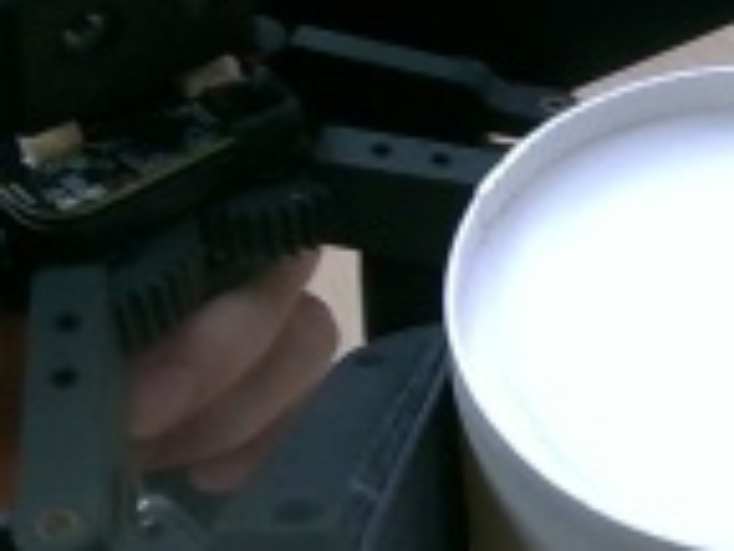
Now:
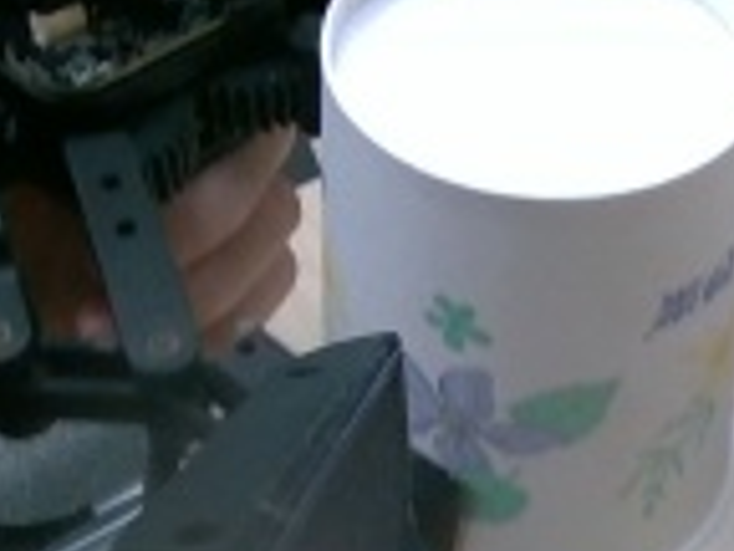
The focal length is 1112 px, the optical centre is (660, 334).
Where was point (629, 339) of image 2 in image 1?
moved
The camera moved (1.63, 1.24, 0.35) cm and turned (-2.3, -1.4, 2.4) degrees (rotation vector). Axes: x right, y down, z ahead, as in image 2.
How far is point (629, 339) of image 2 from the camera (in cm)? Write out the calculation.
In image 1: it moved, so can't triangulate
Depth: about 13.3 cm
